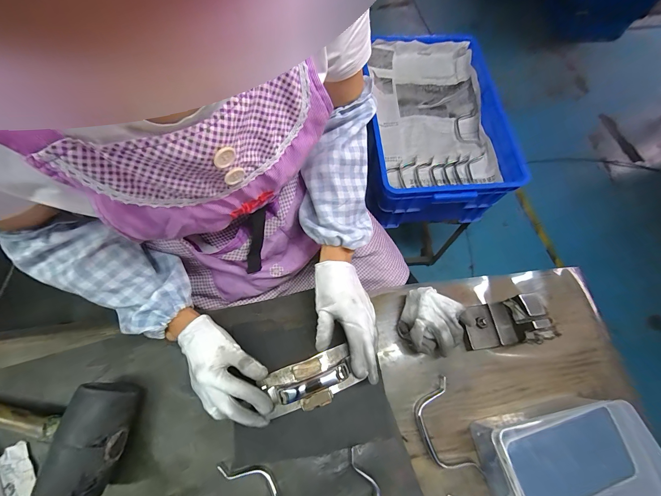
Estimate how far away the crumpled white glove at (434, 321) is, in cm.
42.4
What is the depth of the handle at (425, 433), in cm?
39.0
